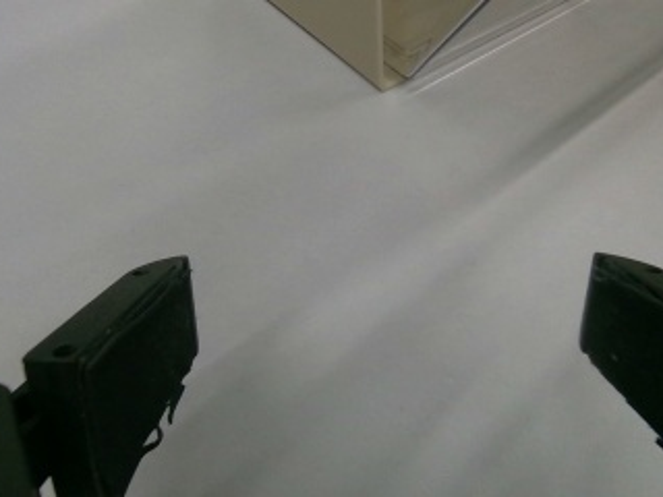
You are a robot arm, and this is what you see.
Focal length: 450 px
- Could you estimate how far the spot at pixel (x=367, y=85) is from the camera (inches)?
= 7.5
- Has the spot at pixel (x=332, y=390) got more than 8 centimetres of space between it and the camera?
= yes
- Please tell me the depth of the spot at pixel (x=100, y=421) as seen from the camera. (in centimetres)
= 6.1
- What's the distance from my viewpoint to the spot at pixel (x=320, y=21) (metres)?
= 0.194
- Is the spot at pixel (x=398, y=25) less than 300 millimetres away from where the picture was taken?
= yes
